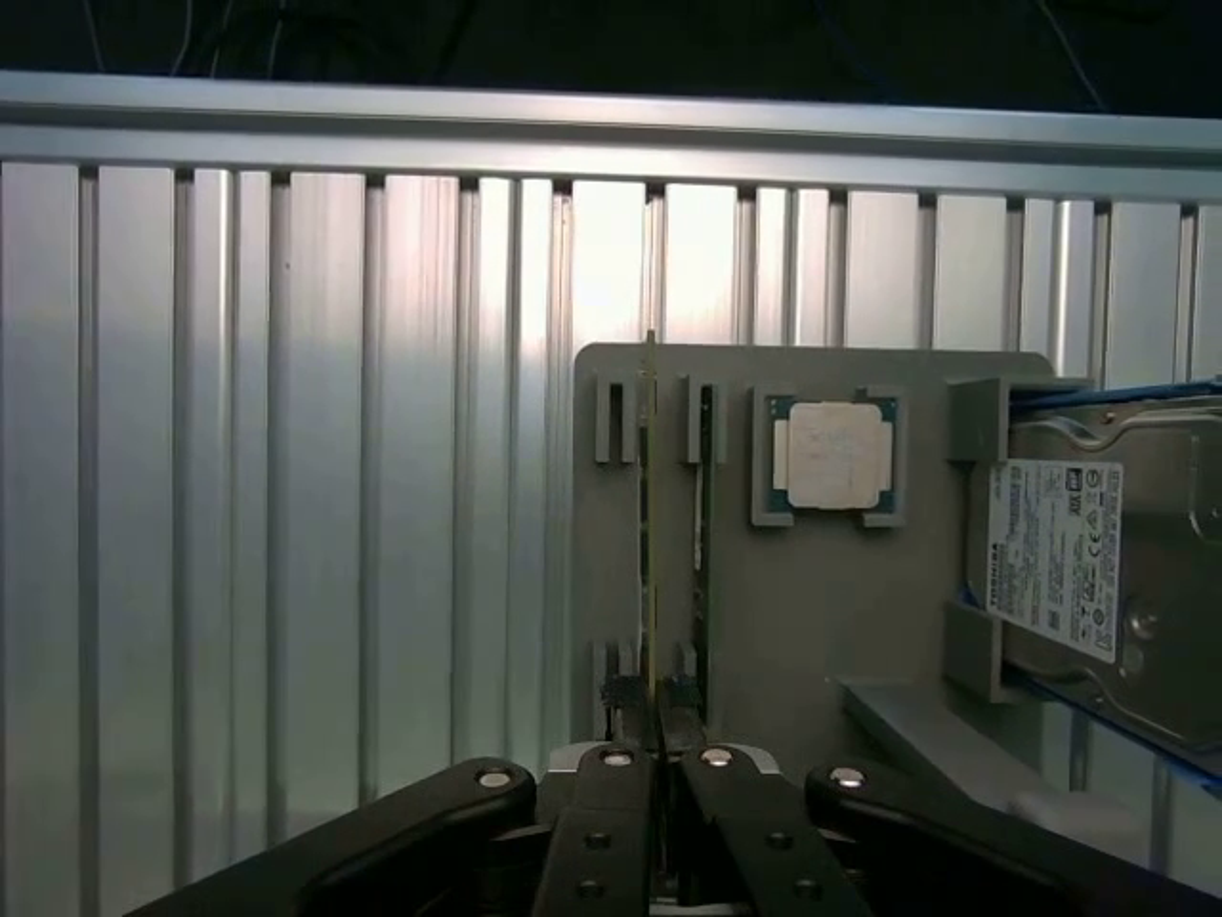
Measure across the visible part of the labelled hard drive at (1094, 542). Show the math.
Real size: about 10.4 cm
Edges: (1094, 396), (1094, 715)
Size in pixels = 715 - 396 = 319 px
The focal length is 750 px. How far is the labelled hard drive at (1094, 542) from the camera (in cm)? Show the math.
Depth = focal length * real size / size in pixels = 750 * 10.4 / 319 = 24.5 cm
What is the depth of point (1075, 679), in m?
0.246
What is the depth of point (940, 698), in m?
0.323
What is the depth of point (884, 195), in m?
0.327
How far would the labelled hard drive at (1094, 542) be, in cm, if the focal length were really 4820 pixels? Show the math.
Depth = focal length * real size / size in pixels = 4820 * 10.4 / 319 = 157.1 cm
